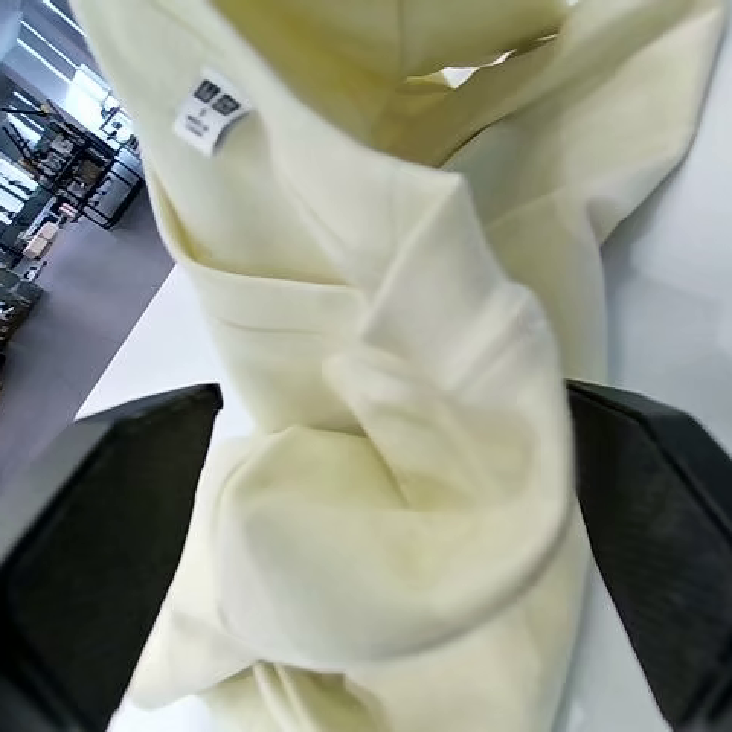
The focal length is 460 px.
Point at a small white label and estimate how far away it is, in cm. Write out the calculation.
Pixel: (214, 105)
Edge pixels: (188, 141), (231, 83)
Size in pixels = √((231 − 188)² + (141 − 83)²) = 72 px
Physical size ≈ 1.5 cm
Distance from the camera = focal length × physical size / size in pixels = 460 × 1.5 / 72 = 9.6 cm
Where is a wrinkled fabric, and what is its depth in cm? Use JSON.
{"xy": [386, 237], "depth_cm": 8.1}
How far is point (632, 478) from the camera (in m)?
0.07
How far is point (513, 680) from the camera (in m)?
0.10
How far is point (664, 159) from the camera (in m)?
0.16
